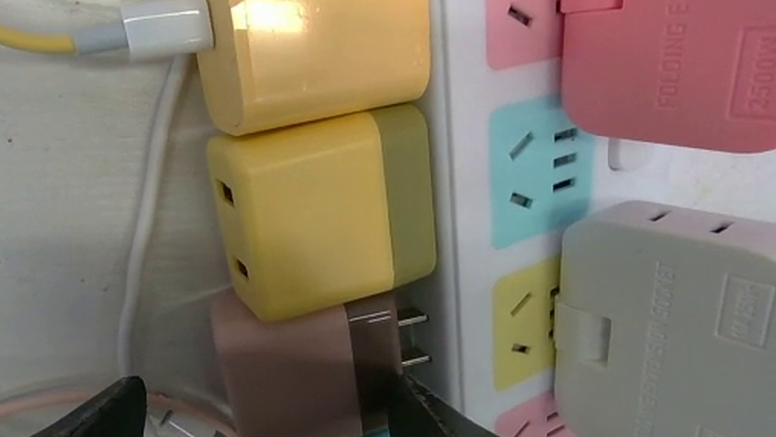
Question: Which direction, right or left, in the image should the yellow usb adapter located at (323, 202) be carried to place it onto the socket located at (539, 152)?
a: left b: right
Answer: b

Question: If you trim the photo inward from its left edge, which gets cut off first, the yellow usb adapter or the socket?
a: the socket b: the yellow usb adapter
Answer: b

